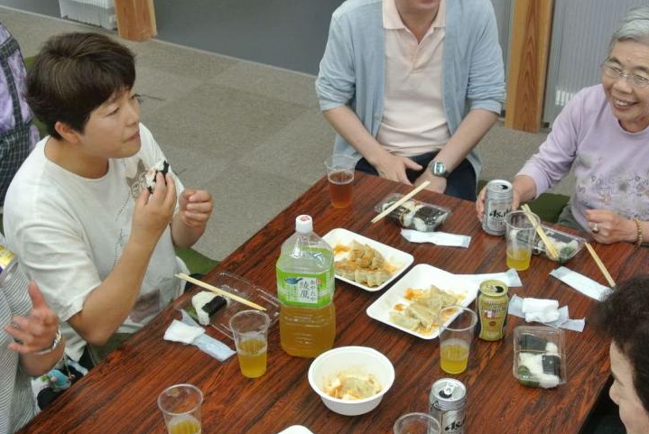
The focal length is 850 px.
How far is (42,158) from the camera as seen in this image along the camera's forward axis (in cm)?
225

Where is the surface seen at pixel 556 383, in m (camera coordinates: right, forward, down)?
(0.51, 1.85, 0.37)

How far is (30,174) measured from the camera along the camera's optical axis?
223 centimetres

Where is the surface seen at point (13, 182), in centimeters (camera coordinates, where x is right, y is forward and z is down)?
(-82, 226, -9)

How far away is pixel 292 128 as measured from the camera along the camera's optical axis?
4958 mm

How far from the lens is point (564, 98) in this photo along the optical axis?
4.69 meters

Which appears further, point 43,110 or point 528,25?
point 528,25

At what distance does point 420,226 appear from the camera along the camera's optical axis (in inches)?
95.7

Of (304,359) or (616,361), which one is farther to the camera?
(304,359)

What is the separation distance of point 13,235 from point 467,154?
1730 mm

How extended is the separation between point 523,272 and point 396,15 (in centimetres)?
123

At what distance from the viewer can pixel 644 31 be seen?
2.49m

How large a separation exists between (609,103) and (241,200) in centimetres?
209

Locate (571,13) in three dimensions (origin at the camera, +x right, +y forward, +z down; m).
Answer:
(1.28, 4.45, -1.05)

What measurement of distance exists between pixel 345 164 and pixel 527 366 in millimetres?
952

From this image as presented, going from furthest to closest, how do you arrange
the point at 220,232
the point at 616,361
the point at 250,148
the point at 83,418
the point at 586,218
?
the point at 250,148 → the point at 220,232 → the point at 586,218 → the point at 83,418 → the point at 616,361

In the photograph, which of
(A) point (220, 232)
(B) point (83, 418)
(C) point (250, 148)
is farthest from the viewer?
(C) point (250, 148)

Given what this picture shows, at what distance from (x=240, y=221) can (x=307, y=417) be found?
2403mm

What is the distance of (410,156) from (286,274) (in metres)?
1.53

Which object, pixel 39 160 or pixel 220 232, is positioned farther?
pixel 220 232

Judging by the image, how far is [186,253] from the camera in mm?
3071

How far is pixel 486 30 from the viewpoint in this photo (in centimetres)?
317

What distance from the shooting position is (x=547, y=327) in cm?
200
